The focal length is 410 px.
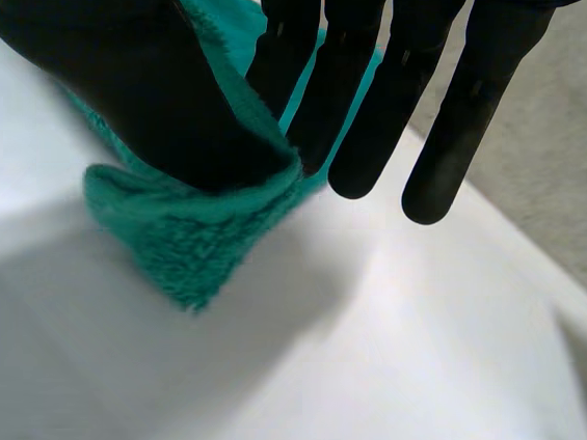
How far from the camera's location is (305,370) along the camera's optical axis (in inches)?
6.17

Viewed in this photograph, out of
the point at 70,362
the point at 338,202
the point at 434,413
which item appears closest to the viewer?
the point at 70,362

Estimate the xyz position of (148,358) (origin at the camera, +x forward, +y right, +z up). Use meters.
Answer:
(0.130, -0.046, -0.044)

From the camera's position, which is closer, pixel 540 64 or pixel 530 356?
pixel 530 356

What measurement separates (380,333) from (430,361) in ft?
0.101

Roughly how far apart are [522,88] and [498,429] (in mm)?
444

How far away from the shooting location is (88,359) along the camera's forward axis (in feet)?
0.395

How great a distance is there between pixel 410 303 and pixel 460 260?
4.11 inches

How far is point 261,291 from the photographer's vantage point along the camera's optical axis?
0.559 ft

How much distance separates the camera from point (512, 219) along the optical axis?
0.541 meters

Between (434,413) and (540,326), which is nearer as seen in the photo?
(434,413)

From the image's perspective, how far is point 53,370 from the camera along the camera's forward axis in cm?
11.5

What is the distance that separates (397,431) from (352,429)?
2.2cm

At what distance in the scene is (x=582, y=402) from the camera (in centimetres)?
26.0

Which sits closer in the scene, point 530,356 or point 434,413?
point 434,413

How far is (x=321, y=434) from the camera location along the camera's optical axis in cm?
14.3

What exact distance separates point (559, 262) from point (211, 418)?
54.7 cm

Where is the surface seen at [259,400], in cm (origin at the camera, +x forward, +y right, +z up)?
(13.9, -1.2, -6.1)

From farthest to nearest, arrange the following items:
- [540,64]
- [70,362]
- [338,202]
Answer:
[540,64] > [338,202] > [70,362]

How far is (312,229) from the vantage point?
0.215 metres

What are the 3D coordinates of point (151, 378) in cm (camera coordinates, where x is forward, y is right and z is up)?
(12.6, -4.4, -4.8)

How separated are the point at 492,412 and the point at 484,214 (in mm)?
299

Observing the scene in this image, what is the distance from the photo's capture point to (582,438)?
229 mm
